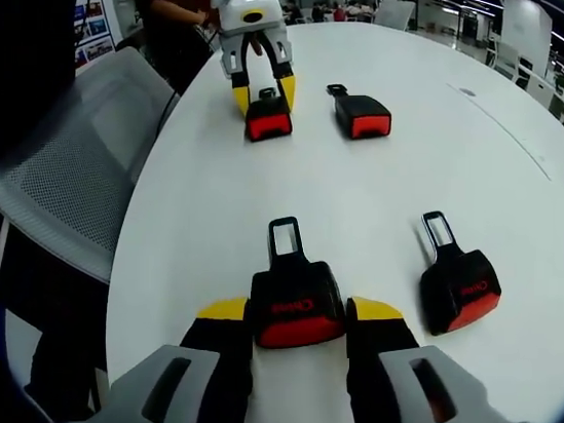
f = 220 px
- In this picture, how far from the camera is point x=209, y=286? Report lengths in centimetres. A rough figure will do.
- About 15 cm.
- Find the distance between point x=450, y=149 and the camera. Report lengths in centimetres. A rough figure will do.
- About 20 cm.
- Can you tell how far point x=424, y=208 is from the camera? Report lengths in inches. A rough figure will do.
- About 6 in.
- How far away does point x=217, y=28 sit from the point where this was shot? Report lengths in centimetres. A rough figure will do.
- About 22 cm.
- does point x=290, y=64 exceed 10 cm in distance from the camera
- Yep.
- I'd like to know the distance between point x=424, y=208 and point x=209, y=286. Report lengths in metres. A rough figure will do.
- About 0.19 m.
